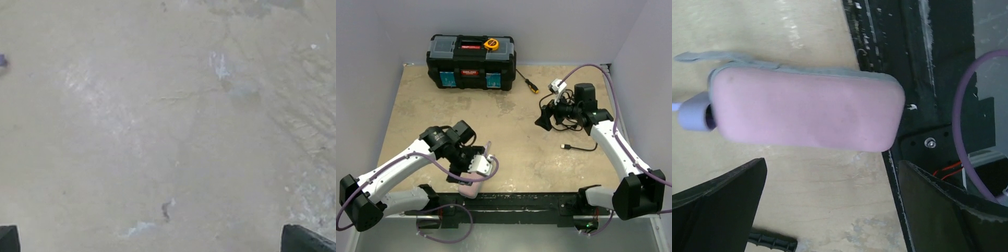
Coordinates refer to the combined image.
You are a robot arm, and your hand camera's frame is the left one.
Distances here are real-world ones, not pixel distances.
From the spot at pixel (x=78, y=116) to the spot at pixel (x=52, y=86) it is 3 cm.
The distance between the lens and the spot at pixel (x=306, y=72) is 35 cm.
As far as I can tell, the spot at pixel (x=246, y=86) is 35 cm from the camera.
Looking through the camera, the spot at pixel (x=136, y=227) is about 34 cm away.
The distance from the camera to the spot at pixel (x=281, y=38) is 36 cm.
